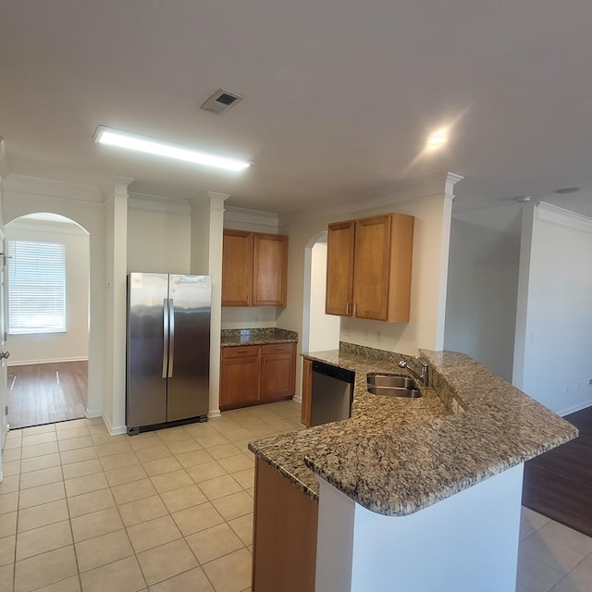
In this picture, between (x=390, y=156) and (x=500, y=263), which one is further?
(x=500, y=263)

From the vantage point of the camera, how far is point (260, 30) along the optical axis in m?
1.49

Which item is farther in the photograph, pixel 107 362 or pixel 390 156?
pixel 107 362

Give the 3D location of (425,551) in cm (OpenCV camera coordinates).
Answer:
(40, 78, 117)

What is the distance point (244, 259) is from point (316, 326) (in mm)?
1957

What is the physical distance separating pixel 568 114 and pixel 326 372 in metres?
2.73

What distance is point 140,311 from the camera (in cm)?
403

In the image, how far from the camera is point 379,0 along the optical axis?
51.0 inches

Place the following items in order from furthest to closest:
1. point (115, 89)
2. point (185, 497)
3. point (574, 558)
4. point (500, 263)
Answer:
1. point (500, 263)
2. point (185, 497)
3. point (574, 558)
4. point (115, 89)

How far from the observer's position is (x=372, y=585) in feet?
3.34

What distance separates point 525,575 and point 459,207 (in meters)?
3.68

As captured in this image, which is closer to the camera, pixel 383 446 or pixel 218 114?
pixel 383 446

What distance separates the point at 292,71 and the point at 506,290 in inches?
207

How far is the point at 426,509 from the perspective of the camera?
1.16 meters

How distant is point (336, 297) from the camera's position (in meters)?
4.15

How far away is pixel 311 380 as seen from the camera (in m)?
4.04

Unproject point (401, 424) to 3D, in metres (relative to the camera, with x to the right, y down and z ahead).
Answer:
(0.59, 0.72, 2.14)

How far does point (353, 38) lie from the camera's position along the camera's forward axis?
151 centimetres

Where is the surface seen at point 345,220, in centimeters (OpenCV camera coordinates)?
(56, -85, 429)

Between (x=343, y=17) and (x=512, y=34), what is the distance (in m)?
0.65

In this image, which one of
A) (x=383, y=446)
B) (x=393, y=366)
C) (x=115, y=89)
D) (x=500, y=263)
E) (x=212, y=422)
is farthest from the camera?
(x=500, y=263)

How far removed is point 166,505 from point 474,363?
2.58m

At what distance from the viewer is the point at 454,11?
52.3 inches
